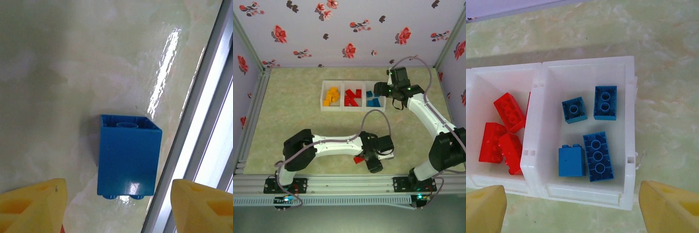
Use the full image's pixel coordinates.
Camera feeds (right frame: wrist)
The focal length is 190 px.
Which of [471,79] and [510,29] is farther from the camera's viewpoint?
[510,29]

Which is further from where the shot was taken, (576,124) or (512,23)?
(512,23)

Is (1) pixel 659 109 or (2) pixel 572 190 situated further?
(1) pixel 659 109

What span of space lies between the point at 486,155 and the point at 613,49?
0.896 ft

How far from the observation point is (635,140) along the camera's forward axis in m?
0.284

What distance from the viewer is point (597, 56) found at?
1.102ft

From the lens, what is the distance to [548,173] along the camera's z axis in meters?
0.255

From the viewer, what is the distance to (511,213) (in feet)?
0.945

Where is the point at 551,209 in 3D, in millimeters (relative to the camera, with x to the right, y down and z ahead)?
(-47, 137, 279)

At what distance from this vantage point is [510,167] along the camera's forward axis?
0.901 ft

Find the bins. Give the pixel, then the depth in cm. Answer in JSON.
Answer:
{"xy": [535, 122], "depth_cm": 23.7}

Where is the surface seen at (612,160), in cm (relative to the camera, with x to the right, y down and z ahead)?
(4.3, 6.3, 27.9)

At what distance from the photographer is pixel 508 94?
319 mm

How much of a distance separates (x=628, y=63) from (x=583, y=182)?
167 mm

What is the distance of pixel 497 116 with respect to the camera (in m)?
0.331

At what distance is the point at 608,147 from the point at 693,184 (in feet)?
0.379

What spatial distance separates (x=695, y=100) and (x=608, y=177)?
16.5cm

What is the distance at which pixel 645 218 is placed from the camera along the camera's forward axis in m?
0.090
